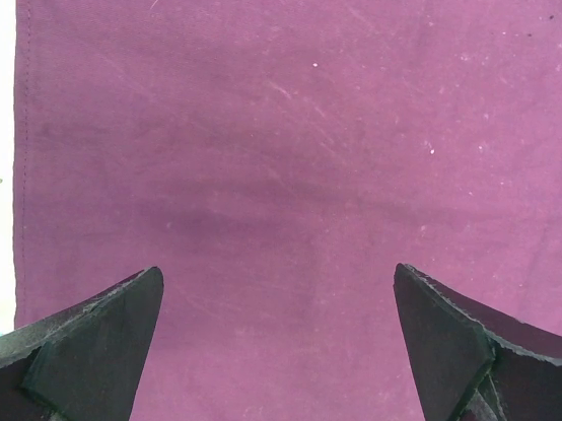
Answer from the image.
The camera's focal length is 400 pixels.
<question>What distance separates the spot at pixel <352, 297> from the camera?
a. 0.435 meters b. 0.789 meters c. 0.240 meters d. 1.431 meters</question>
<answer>c. 0.240 meters</answer>
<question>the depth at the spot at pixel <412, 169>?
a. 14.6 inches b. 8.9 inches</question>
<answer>b. 8.9 inches</answer>
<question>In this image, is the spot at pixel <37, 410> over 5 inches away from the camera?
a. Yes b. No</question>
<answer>b. No</answer>
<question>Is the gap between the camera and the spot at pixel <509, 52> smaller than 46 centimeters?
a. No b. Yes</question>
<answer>b. Yes</answer>
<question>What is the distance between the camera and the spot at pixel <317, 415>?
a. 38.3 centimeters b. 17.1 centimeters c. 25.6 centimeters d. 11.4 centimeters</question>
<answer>c. 25.6 centimeters</answer>
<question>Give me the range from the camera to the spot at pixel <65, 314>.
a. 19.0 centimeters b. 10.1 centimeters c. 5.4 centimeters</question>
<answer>b. 10.1 centimeters</answer>
